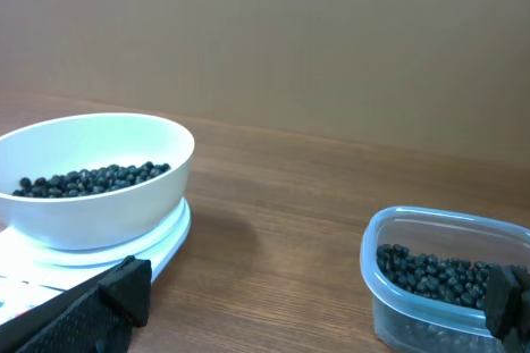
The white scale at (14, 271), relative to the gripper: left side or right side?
Hmm, left.
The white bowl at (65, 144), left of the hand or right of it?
Easy: left.
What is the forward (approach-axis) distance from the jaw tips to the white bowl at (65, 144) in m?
0.262 meters along the approach axis.
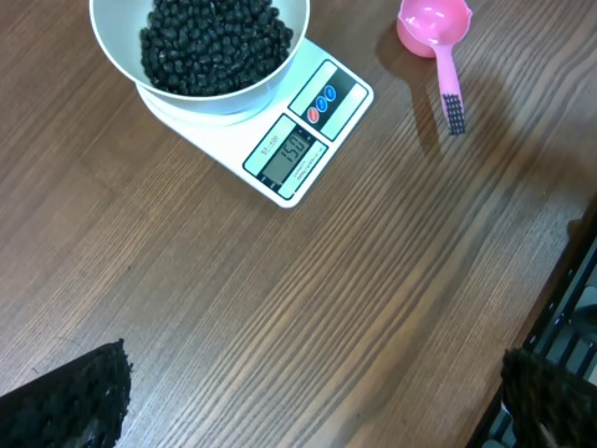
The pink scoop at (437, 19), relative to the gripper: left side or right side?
Hmm, right.
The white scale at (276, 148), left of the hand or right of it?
Easy: left.
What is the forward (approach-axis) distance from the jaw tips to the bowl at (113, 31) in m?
0.282 meters along the approach axis.
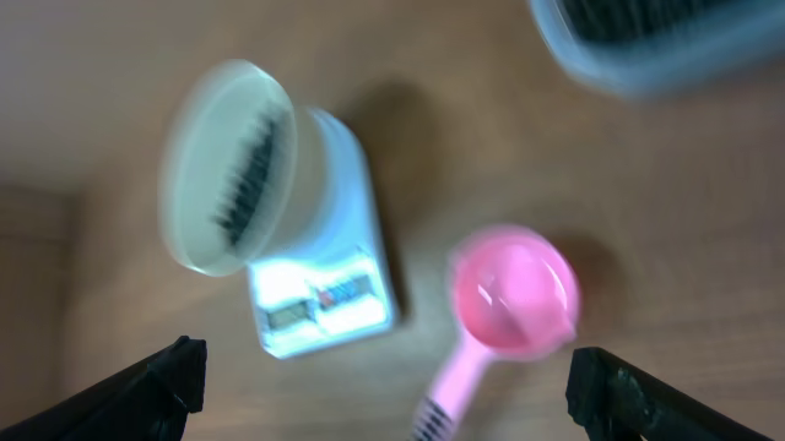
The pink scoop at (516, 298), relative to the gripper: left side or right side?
Hmm, right.
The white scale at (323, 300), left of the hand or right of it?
Easy: left.
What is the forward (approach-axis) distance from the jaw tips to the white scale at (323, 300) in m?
0.210 meters along the approach axis.
